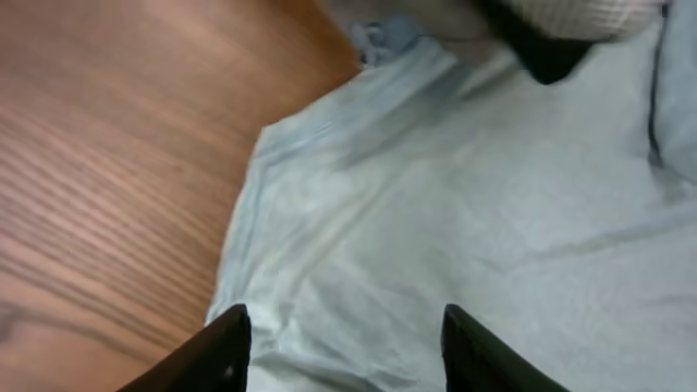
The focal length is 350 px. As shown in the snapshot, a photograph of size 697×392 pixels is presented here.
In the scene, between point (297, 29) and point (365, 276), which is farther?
point (365, 276)

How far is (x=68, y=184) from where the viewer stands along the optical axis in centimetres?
19.1

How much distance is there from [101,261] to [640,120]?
1.130ft

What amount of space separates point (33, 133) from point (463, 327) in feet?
0.736

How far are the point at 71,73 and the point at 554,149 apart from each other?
10.86 inches

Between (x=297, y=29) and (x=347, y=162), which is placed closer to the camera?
(x=297, y=29)

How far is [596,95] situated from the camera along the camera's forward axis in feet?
0.707

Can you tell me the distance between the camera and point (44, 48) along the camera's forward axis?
17.1cm

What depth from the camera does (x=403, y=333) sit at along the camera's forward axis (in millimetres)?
248

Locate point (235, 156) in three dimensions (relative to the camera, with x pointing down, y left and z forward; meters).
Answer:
(-0.023, 0.063, 0.198)

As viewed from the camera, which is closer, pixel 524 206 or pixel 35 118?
pixel 35 118

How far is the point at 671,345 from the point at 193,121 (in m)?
0.394

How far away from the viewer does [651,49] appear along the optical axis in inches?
8.33

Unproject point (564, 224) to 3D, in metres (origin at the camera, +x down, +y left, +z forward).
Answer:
(0.019, -0.147, 0.239)

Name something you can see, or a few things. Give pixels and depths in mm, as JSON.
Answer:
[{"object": "blue cloth", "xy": [457, 196], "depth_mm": 223}]

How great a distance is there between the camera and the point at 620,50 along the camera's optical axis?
0.209m

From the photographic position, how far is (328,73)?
0.628 feet

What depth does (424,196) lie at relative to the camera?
0.220 meters
